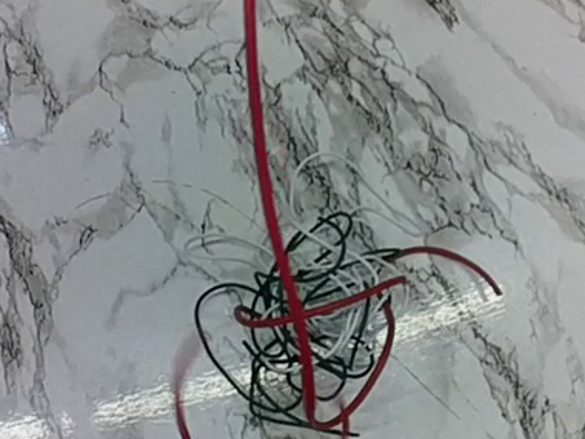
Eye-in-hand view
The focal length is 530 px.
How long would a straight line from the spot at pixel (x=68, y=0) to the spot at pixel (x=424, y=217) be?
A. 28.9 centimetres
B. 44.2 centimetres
A. 28.9 centimetres
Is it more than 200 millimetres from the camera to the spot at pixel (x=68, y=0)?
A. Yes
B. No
A. Yes
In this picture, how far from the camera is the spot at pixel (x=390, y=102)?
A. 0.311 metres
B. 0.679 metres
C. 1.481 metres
A. 0.311 metres
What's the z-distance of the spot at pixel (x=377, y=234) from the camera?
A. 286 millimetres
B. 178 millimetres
A. 286 millimetres
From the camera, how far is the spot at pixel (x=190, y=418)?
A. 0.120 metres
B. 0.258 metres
B. 0.258 metres
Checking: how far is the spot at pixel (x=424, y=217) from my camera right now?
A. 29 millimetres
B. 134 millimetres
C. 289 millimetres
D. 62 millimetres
C. 289 millimetres
